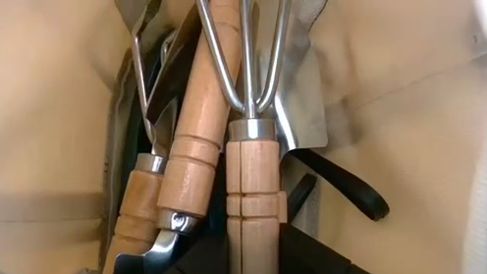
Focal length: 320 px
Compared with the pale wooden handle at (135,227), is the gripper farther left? No.
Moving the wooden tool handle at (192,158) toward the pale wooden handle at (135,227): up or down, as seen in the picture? down
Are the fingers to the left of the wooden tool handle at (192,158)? No.
